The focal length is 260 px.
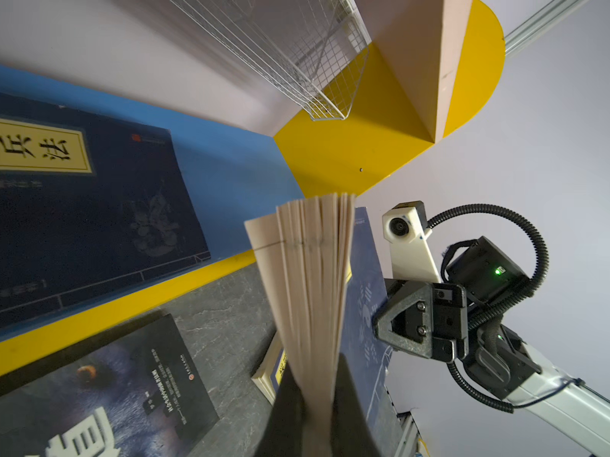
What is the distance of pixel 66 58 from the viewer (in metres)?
0.35

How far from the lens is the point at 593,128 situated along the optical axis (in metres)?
0.57

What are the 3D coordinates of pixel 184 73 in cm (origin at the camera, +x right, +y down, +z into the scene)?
(-20.3, -24.5, 43.3)

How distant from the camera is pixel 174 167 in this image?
0.828 ft

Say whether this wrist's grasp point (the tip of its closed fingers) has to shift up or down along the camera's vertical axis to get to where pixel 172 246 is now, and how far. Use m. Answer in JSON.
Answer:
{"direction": "up", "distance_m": 0.035}

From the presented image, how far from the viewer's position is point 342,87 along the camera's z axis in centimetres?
46.4

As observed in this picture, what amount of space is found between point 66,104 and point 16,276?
0.17 metres

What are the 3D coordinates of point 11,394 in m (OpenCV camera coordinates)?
(-0.237, 0.126, 0.214)

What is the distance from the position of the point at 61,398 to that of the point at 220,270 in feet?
0.78

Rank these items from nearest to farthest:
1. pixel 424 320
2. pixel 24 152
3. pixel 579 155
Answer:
1. pixel 24 152
2. pixel 424 320
3. pixel 579 155

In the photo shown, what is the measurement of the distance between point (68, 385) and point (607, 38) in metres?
1.10

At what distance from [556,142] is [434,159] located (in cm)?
26.9

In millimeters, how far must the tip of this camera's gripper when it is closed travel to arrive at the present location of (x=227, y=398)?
346

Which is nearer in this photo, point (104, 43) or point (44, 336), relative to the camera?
point (44, 336)

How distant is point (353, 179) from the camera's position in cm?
48.4

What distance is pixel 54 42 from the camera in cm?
33.5

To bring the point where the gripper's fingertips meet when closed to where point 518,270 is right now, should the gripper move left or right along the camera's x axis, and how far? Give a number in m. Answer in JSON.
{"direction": "right", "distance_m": 0.233}

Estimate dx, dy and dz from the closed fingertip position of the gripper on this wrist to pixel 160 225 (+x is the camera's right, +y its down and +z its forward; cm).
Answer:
(-12.6, -5.2, 13.0)

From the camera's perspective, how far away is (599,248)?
576 millimetres

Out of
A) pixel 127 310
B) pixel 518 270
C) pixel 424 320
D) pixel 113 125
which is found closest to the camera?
pixel 113 125

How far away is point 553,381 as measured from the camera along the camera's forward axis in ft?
0.97

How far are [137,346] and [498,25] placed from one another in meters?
0.62

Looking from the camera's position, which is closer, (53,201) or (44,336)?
(53,201)

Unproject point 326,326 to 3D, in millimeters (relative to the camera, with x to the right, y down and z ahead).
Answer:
(6, 26, 74)

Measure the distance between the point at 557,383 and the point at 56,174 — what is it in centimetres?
52.1

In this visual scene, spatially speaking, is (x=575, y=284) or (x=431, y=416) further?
(x=431, y=416)

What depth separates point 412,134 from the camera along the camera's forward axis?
426 mm
